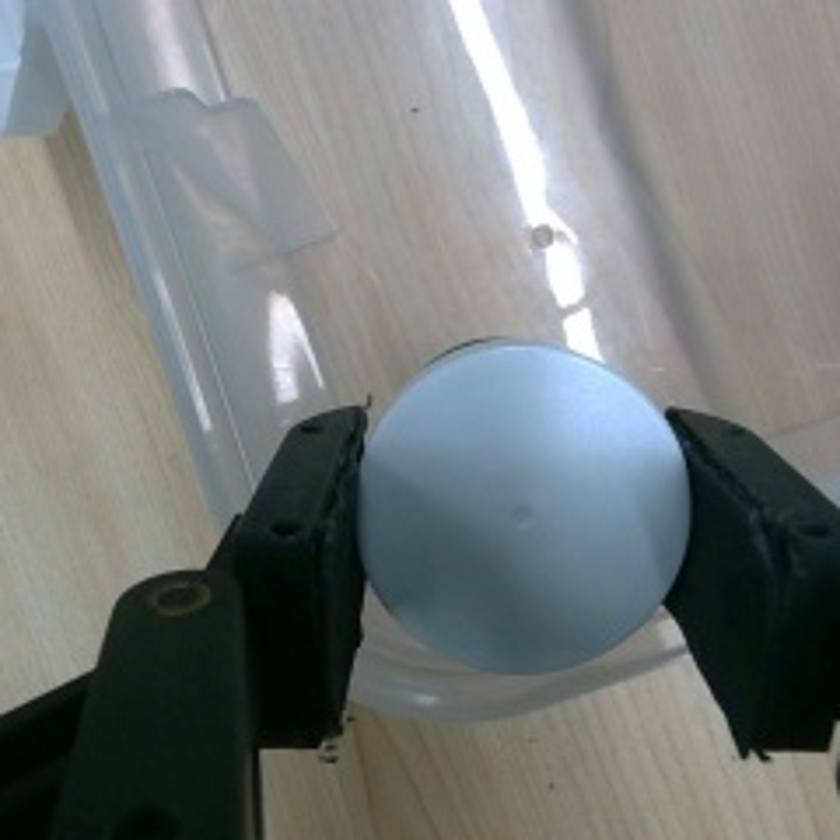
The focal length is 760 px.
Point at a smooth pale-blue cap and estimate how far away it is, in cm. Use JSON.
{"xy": [519, 526], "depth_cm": 8.8}
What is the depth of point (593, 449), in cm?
8.8
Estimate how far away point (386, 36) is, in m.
0.20
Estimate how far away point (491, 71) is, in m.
0.21
